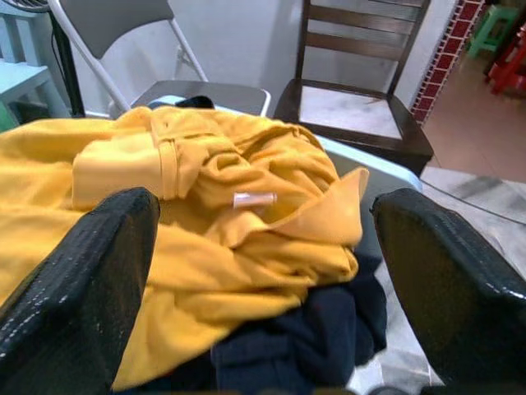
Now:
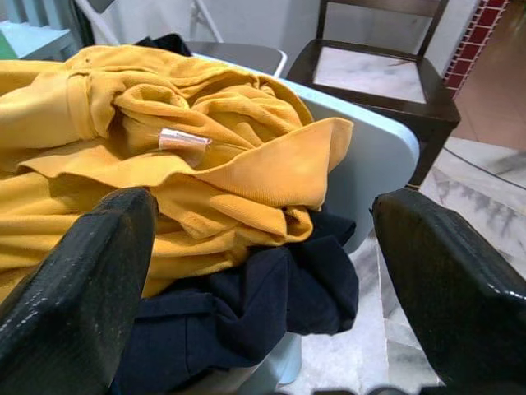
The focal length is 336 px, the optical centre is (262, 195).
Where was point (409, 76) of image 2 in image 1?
[383, 113]
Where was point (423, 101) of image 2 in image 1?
[399, 137]
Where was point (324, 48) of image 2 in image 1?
[304, 88]
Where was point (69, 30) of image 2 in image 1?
[46, 67]
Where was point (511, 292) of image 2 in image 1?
on the gripper
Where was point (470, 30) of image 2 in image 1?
[430, 72]
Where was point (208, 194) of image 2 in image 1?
[280, 245]
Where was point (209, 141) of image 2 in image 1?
[273, 197]
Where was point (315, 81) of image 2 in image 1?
[300, 119]
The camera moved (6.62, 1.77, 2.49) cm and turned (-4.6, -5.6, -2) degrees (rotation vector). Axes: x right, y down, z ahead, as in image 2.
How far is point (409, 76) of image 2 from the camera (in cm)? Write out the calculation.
Match in image 1: (383, 113)
Lens distortion: small
With the camera's turn undone = (383, 113) rotated by (4.6, 5.6, 2) degrees = (429, 85)
Parallax in x = 429 - 409 = 20 px
Pixels from centre = 429 - 262 = 167 px
Depth = (focal length * move right - pixels from centre * move ahead) / parallax = (336 * 6.62 - 167 * 2.49) / 20 = (2224.32 - 415.83) / 20 = 1808.49 / 20 = 90.4 cm
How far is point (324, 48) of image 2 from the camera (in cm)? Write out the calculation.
Match in image 1: (304, 88)
Lens distortion: small
With the camera's turn undone = (304, 88) rotated by (4.6, 5.6, 2) degrees = (344, 57)
Parallax in x = 344 - 324 = 20 px
Pixels from centre = 344 - 262 = 82 px
Depth = (focal length * move right - pixels from centre * move ahead) / parallax = (336 * 6.62 - 82 * 2.49) / 20 = (2224.32 - 204.18) / 20 = 2020.14 / 20 = 101.0 cm
